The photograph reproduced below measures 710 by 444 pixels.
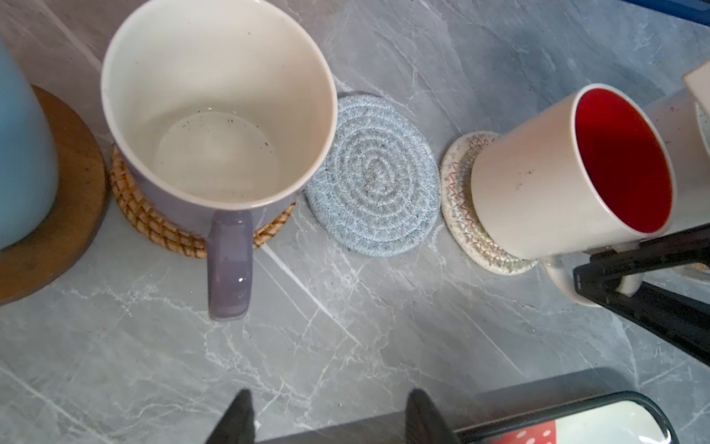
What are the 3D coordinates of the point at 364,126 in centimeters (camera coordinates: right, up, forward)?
(0.5, 6.4, 26.1)

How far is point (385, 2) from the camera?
0.998ft

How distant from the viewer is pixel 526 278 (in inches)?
11.62

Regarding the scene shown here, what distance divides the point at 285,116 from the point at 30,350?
16.0 centimetres

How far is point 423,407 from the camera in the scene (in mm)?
88

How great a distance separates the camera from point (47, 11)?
0.201m

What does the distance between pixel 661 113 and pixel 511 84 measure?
4.57 inches

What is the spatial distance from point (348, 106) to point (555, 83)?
0.229 meters

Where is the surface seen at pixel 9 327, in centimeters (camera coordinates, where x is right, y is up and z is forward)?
(-16.2, -4.6, 16.7)

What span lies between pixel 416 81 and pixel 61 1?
0.798 ft

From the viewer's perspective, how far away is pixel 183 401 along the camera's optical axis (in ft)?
0.623

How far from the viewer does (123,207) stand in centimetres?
19.2

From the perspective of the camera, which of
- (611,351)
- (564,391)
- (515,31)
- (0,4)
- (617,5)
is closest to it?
(0,4)

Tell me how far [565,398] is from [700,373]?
0.521 feet

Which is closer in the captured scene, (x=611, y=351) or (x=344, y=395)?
(x=344, y=395)

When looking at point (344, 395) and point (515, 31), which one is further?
point (515, 31)

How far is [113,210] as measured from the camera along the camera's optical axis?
0.194 m

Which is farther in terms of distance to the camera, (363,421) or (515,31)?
(515,31)

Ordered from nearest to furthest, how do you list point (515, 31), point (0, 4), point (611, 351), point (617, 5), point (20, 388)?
point (20, 388) → point (0, 4) → point (611, 351) → point (515, 31) → point (617, 5)

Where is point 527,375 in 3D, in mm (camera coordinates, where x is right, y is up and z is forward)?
(120, -100, 276)

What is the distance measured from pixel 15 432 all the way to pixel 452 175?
28.0 cm

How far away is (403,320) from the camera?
248 mm

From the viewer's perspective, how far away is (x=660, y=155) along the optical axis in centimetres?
23.1
